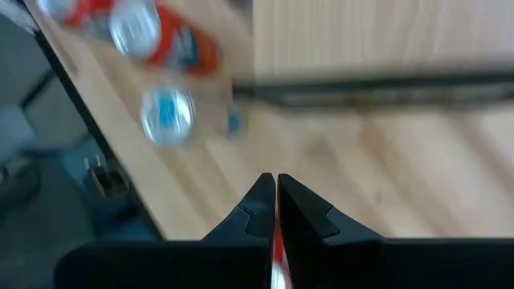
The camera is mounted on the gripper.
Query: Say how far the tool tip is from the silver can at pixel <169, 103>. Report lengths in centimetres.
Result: 14.5 cm
